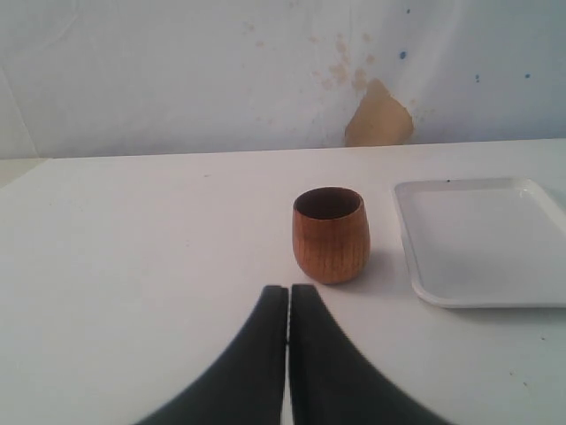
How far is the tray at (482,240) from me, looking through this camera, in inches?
18.0

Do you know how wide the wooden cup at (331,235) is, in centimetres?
7.2

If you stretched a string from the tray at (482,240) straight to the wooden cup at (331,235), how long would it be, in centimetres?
17.8

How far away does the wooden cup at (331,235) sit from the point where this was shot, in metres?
0.390

